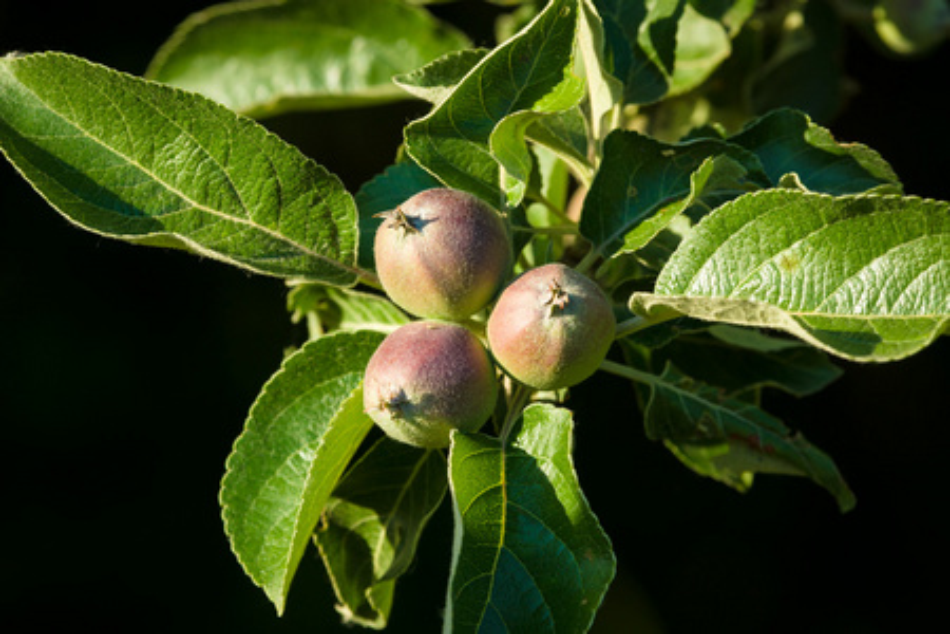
Input: Camera distance of the green leaf located at <294, 455>? (Unit: centimeters)
Output: Approximately 36.0 centimetres
Input: Report the depth value at the unripe apple located at <442, 254>. (Unit: centimeters)
Output: Approximately 32.3 centimetres
Input: What is the depth value of the surface at <419, 246>? (Unit: centimeters)
Output: Approximately 32.3 centimetres
Input: From where the camera sits, does the surface at <503, 322> lie nearer than the surface at <338, 531>?
Output: Yes
